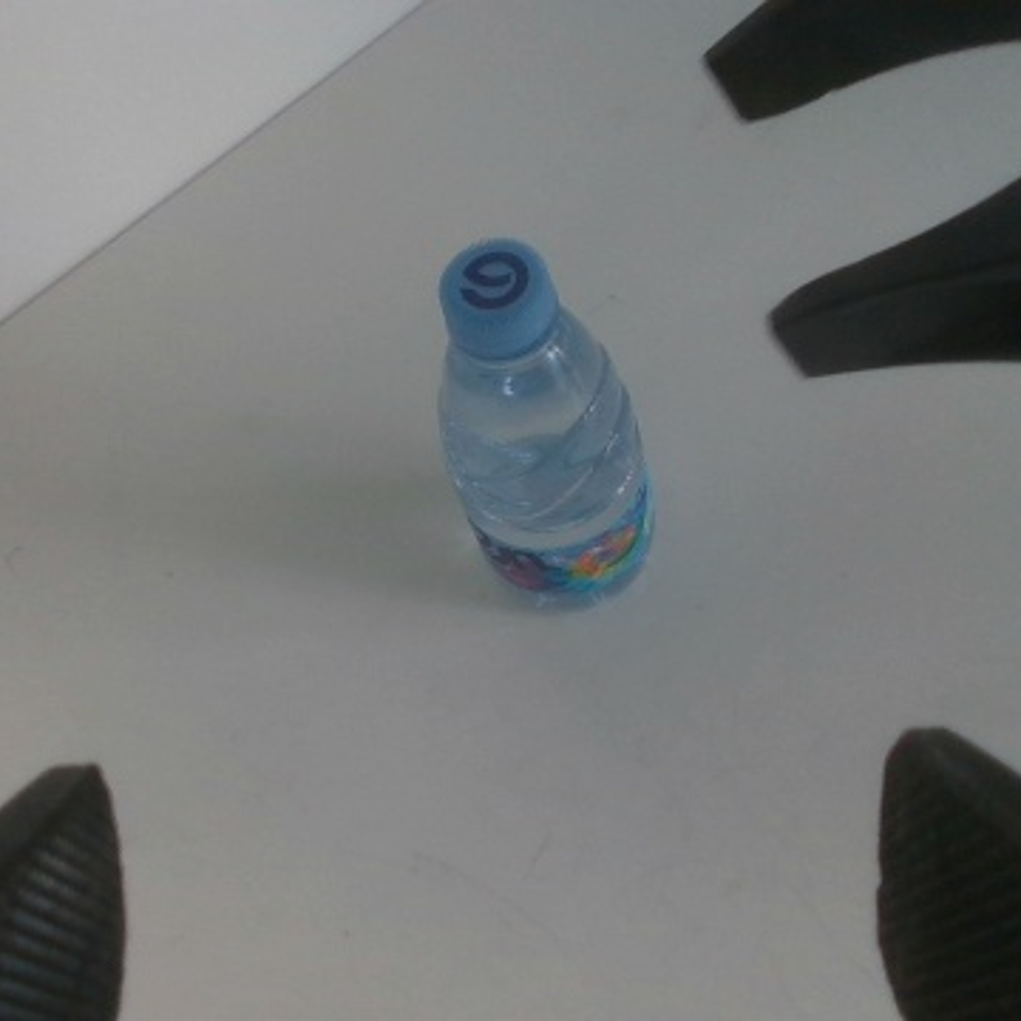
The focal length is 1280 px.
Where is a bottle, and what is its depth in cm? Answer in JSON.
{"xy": [534, 401], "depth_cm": 37.0}
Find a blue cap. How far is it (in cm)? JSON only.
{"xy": [497, 287], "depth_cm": 34.8}
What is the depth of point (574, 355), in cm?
37.5
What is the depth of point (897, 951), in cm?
11.5
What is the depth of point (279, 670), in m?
0.499
